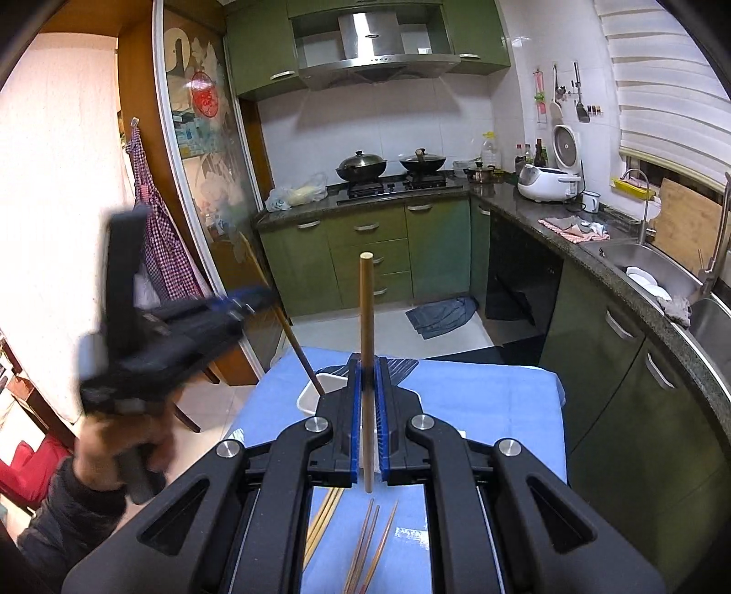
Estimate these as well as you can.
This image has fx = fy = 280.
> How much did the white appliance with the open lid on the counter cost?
Can't tell from the photo.
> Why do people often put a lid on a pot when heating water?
A lid keeps heat and steam in, so the water boils faster.
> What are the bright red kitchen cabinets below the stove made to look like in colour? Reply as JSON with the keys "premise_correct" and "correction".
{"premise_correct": false, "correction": "The cabinets below the stove are green, not bright red."}
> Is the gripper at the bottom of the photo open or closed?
The gripper is closed around a wooden stick.
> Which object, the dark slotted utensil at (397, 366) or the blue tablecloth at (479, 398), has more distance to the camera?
the dark slotted utensil
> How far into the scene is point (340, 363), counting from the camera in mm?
about 601 millimeters
